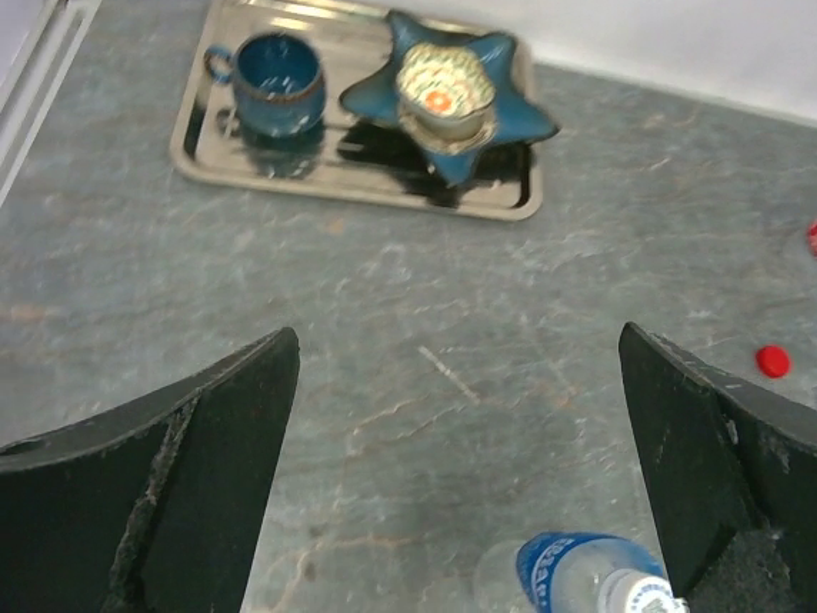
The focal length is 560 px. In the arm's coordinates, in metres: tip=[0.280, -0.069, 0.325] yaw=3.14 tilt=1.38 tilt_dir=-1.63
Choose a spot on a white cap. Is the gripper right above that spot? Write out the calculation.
White cap: at (630, 590)
Going straight down, the gripper lands at: (358, 488)
Gap right in the picture ≈ 0.100 m
Gap up in the picture ≈ -0.064 m
Picture right, in the arm's axes = (cos(yaw), sin(yaw)) = (cos(3.14), sin(3.14)) = (-1.000, 0.002)
Picture up, in the arm's axes = (-sin(yaw), cos(yaw)) = (-0.002, -1.000)
Move = gap right * picture right + gap up * picture up = 0.100 * (-1.000, 0.002) + (-0.064) * (-0.002, -1.000) = (-0.100, 0.064) m
Target = tip + move = (0.280, -0.069) + (-0.100, 0.064) = (0.180, -0.005) m
Distance to move = sqrt((-0.100)^2 + 0.064^2) = 0.119 m
Lined up (within 0.02 m)? 0.119 >= 0.02, so no
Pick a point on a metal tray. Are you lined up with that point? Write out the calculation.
Metal tray: at (350, 159)
Going straight down, the gripper lands at: (358, 488)
Gap right in the picture ≈ -0.032 m
Gap up in the picture ≈ 0.297 m
Picture right, in the arm's axes = (cos(yaw), sin(yaw)) = (cos(3.14), sin(3.14)) = (-1.000, 0.002)
Picture up, in the arm's axes = (-sin(yaw), cos(yaw)) = (-0.002, -1.000)
Move = gap right * picture right + gap up * picture up = -0.032 * (-1.000, 0.002) + 0.297 * (-0.002, -1.000) = (0.031, -0.297) m
Target = tip + move = (0.280, -0.069) + (0.031, -0.297) = (0.311, -0.366) m
Distance to move = sqrt(0.031^2 + (-0.297)^2) = 0.299 m
Lined up (within 0.02 m)? 0.299 >= 0.02, so no
